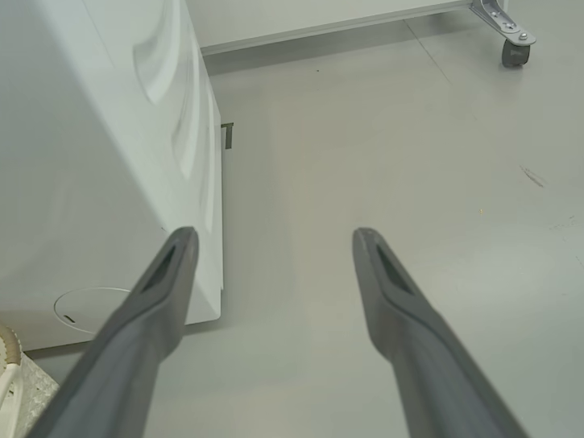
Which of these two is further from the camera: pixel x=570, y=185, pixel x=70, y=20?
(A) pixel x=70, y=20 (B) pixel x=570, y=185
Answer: (B)
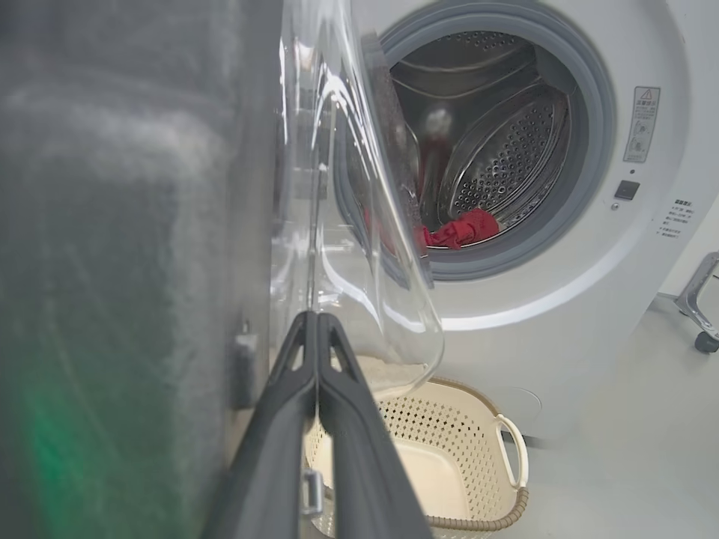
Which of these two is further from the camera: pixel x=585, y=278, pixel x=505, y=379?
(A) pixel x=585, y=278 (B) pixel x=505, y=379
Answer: (B)
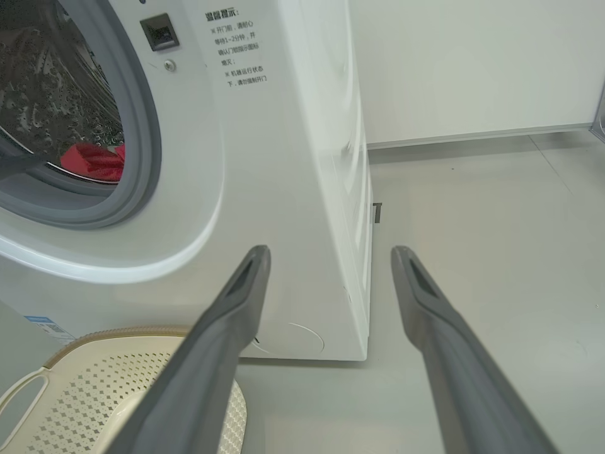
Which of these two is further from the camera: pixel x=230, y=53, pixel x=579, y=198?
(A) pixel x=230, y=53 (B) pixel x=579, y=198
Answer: (B)
